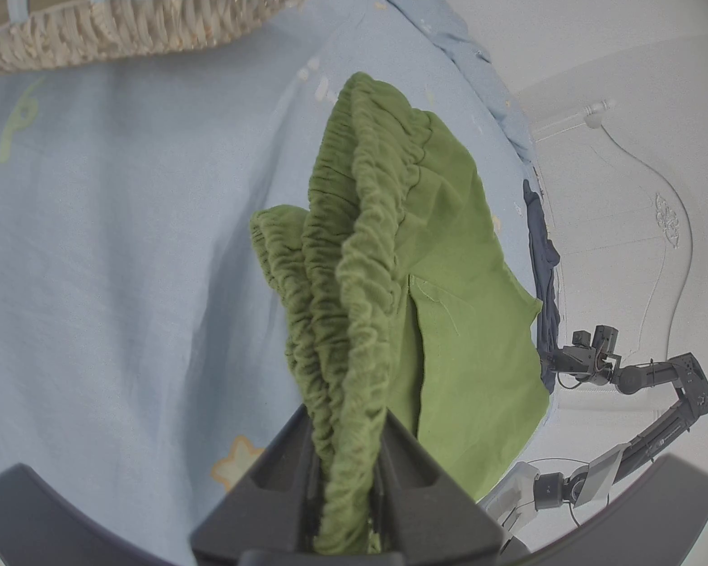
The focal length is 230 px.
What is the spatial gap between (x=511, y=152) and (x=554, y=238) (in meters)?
0.506

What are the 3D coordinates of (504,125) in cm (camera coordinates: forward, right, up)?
(58.0, 48.4, 49.7)

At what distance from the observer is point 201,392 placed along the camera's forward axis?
0.084 meters

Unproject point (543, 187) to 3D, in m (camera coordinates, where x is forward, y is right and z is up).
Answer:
(0.908, 0.928, 0.459)

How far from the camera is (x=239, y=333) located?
0.326 ft

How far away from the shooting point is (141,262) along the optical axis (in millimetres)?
75

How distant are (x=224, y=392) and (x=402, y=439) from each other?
3.08 inches

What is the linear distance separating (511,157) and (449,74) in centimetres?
34.8

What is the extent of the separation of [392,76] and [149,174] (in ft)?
0.906

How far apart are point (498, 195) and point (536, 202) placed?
0.345 m

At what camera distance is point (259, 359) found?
104 millimetres

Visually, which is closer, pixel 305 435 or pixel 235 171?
pixel 305 435

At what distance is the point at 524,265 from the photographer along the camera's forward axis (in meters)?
0.456

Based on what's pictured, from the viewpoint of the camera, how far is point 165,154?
0.081m

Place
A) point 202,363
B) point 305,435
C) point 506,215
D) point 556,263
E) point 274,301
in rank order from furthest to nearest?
point 556,263 → point 506,215 → point 274,301 → point 202,363 → point 305,435

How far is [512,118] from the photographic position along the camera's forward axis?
575 millimetres

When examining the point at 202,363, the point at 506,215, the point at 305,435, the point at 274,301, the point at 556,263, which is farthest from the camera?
the point at 556,263

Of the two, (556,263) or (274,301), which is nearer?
(274,301)

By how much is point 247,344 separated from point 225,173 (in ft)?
0.277

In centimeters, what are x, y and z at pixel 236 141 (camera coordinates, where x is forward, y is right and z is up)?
(10.4, -6.2, 7.5)

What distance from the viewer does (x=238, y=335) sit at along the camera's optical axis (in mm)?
99

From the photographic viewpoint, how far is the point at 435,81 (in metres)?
0.311

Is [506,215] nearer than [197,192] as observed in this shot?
No
